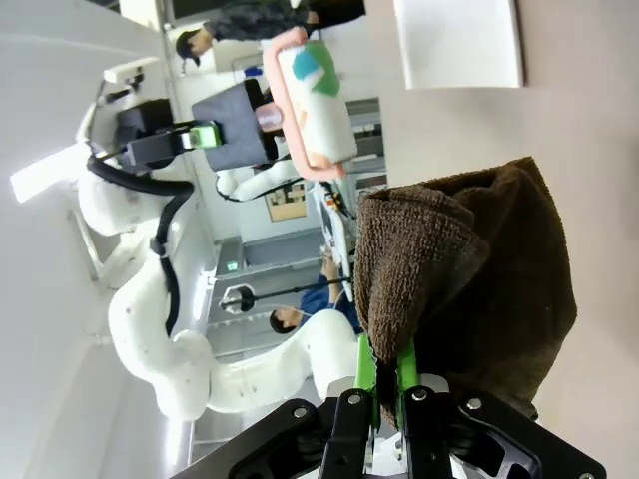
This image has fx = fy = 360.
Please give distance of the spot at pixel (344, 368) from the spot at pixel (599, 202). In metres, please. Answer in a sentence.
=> The estimated distance from the spot at pixel (599, 202) to the spot at pixel (344, 368) is 0.507 m.
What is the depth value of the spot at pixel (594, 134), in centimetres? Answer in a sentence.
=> The camera is separated from the spot at pixel (594, 134) by 20.5 cm.
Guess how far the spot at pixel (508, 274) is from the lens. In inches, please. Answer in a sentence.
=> The spot at pixel (508, 274) appears at a camera distance of 5.2 in.
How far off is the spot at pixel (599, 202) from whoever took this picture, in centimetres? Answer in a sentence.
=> The z-distance from the camera to the spot at pixel (599, 202) is 21.7 cm.
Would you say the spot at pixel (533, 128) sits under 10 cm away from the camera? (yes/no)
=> no
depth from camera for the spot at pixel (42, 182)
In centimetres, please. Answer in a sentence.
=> Looking through the camera, the spot at pixel (42, 182) is about 186.4 cm away.
